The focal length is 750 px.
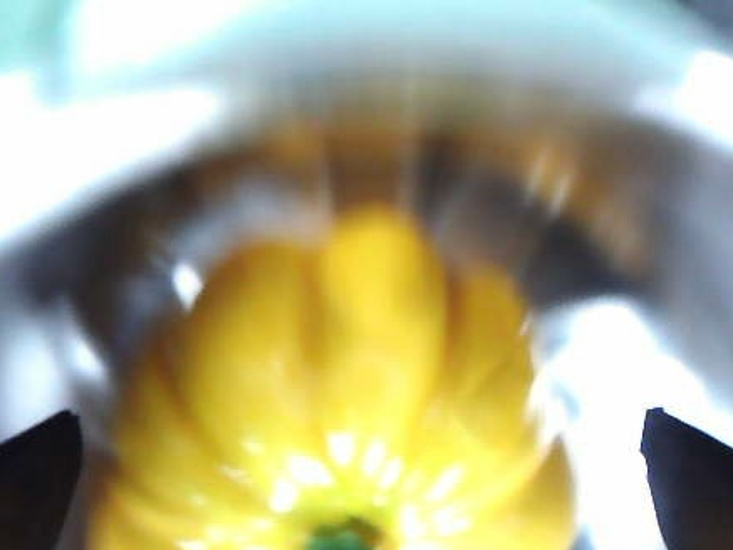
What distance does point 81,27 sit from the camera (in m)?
0.193

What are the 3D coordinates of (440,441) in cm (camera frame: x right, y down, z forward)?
(1.1, 2.4, 11.0)

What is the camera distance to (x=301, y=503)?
0.111 metres

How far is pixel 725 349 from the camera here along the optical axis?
0.216 m

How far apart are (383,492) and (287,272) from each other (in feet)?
0.117

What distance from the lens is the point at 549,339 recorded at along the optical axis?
21.4 centimetres

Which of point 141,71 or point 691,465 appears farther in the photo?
point 141,71

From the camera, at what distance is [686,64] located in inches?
7.58

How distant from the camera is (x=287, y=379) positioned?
0.358ft

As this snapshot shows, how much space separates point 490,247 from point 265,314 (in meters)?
0.107

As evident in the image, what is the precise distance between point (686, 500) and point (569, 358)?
0.361 ft

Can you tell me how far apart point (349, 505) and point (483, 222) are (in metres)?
0.111

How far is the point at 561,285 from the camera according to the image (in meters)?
0.211

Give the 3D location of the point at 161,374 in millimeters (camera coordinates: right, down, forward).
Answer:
(-32, 16, 118)

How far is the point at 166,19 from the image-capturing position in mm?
193

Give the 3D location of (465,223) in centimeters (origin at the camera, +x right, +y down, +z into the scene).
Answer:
(2.7, -1.4, 20.6)

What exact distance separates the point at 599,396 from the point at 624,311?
0.087ft

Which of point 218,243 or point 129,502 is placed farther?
point 218,243

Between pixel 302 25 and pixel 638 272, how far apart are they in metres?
0.112

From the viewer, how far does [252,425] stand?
0.110 m

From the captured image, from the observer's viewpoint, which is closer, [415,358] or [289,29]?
[415,358]
